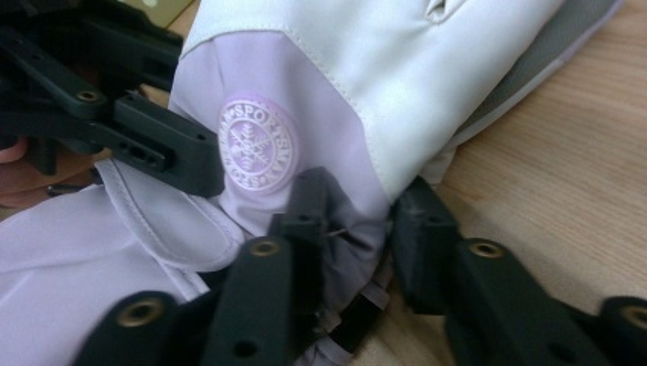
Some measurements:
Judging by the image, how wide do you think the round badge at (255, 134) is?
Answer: 2.2 centimetres
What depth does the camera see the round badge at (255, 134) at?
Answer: 9.1 centimetres
